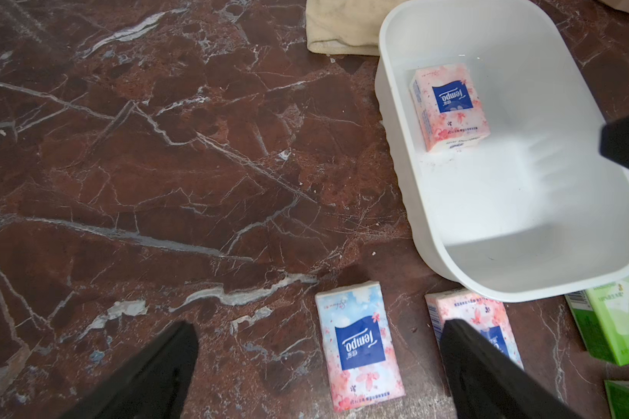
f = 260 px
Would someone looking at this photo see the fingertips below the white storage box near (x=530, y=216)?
Yes.

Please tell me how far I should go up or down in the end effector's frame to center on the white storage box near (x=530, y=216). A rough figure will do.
The up/down offset of the white storage box near (x=530, y=216) from the tool axis, in the end effector's frame, is 2 in down.

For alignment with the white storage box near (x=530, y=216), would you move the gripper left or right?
Hmm, right.

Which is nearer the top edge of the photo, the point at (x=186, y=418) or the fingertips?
The fingertips are closer to the top edge than the point at (x=186, y=418).

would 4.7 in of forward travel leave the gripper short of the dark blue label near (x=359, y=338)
no

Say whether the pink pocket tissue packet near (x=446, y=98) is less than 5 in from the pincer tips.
no

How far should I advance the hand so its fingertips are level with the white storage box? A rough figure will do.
The white storage box is 6 in ahead.

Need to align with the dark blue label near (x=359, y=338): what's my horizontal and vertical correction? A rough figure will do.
Approximately 1 in to the right and 4 in down.

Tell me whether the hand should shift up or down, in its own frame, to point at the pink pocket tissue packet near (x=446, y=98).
To aim directly at the pink pocket tissue packet near (x=446, y=98), the end effector must shift, in its own frame, up.

